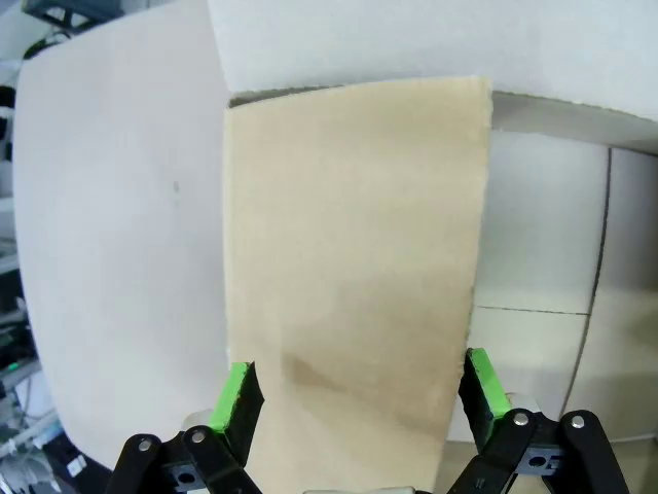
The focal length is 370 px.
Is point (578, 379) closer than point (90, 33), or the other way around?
point (578, 379)

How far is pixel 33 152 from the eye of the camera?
351 mm

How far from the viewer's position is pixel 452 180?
0.10m

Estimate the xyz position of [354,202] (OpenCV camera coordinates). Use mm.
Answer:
(8, -17, 122)

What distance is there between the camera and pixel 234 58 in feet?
0.48

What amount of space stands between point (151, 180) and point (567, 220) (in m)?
0.34

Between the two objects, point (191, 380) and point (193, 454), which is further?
point (191, 380)

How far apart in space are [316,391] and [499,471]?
90mm

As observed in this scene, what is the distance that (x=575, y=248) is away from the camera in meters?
0.22

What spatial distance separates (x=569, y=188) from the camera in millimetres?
216

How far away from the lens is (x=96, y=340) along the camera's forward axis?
0.38 metres

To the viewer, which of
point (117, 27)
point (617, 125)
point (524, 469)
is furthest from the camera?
point (117, 27)

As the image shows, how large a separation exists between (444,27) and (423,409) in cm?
13.9

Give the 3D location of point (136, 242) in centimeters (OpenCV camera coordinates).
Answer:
(-18.4, -1.0, 32.4)

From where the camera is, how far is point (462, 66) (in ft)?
0.42

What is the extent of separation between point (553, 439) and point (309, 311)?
100mm

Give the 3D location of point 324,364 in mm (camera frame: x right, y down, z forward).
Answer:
(-2, 45, 144)

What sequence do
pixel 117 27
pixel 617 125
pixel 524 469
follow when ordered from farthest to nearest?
pixel 117 27
pixel 617 125
pixel 524 469

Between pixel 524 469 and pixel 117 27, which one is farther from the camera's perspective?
pixel 117 27

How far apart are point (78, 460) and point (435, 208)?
192.3 centimetres

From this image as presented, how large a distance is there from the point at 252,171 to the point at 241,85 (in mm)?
41

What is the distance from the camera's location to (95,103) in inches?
12.12

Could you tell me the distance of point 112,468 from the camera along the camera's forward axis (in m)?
0.44
